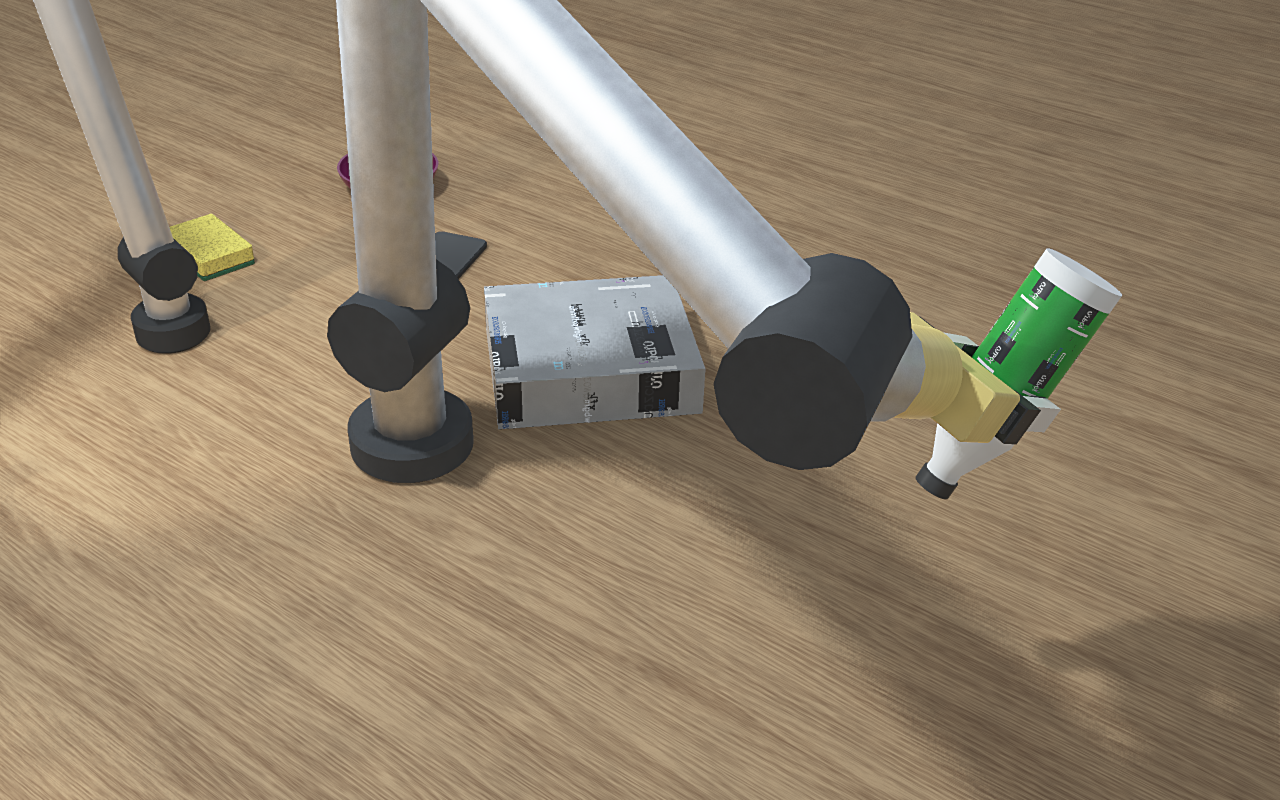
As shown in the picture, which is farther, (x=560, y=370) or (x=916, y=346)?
(x=560, y=370)

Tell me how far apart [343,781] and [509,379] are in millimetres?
451

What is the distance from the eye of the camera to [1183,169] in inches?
72.49

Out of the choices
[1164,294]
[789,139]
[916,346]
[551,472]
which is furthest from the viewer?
[789,139]

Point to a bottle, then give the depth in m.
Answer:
(1028,353), 0.935 m

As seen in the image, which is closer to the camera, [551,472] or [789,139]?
[551,472]

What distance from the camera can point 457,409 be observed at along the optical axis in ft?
4.213

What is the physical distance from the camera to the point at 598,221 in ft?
5.500

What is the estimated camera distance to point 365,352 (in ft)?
3.847

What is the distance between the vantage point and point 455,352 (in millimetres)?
1427

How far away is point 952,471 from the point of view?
990mm

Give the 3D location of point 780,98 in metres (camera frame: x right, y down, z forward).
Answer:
(0.217, -0.465, 2.010)

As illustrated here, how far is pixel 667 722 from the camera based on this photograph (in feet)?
3.343

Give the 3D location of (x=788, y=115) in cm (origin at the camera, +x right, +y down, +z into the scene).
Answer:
(22.3, -42.7, 195.9)

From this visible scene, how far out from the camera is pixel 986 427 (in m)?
0.865

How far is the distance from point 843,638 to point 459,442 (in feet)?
1.341

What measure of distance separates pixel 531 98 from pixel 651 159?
0.336 feet

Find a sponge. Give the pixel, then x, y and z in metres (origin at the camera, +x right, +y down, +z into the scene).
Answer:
[213,246], at (-0.506, -0.182, 1.547)

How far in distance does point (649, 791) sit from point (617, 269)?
0.760 meters
